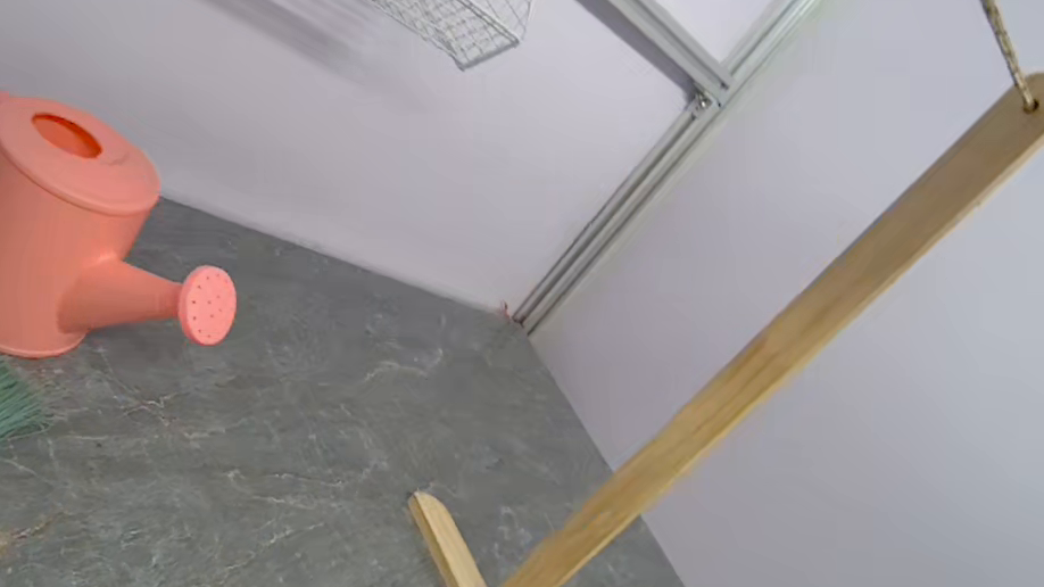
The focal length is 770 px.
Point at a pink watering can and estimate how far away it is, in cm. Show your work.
Location: (54, 193)
Endpoints: (73, 346), (114, 131)
Size in the image = √((114 − 73)² + (346 − 131)²) = 219 px
True size ≈ 12.8 cm
Distance from the camera = focal length × true size ÷ size in the image = 770 × 12.8 ÷ 219 = 45.0 cm
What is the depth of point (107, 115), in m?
0.674
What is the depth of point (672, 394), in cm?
93.0
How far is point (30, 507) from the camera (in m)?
0.408
